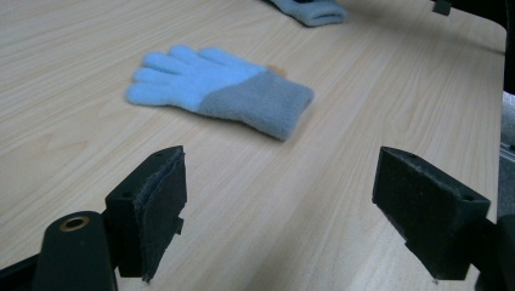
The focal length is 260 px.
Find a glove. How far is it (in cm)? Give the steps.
Location: (207, 81)
Opposite edges: (142, 68), (305, 107)
Size in the image = √((305 - 142)² + (107 - 68)²) = 168 px
Physical size ≈ 13.2 cm
Depth = focal length · physical size / size in the image = 260 · 13.2 / 168 = 20.4 cm
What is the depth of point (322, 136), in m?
0.190
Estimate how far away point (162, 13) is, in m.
0.272
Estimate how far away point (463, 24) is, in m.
0.334
